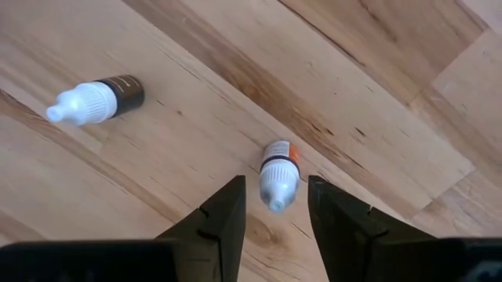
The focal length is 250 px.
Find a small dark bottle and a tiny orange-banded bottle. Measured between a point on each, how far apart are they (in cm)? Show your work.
Small dark bottle: at (96, 99), depth ≈ 10.7 cm
Tiny orange-banded bottle: at (276, 174), depth ≈ 10.6 cm
Gap in the image plane ≈ 8.2 cm
Depth gap = 10.7 − 10.6 = 0.1 cm
Distance = √(gap in the image plane² + depth gap²) = √(8.2² + 0.1²) = 8.2 cm
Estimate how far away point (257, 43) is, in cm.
12.2
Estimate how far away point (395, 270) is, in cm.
5.0
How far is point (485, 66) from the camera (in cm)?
11.1
